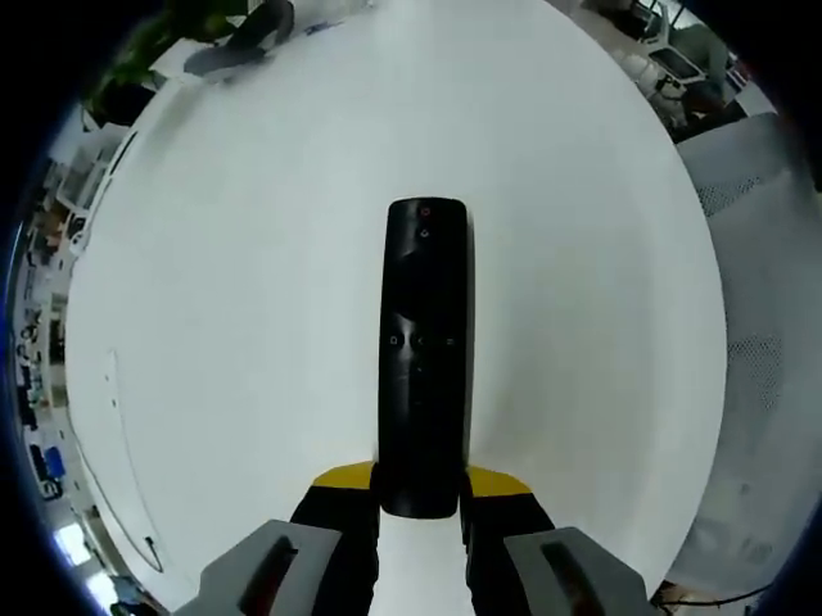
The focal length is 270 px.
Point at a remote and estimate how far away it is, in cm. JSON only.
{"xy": [427, 353], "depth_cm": 10.5}
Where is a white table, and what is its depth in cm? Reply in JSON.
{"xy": [230, 295], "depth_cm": 13.5}
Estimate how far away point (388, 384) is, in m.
0.107
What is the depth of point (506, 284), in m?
0.125
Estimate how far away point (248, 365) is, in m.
0.131
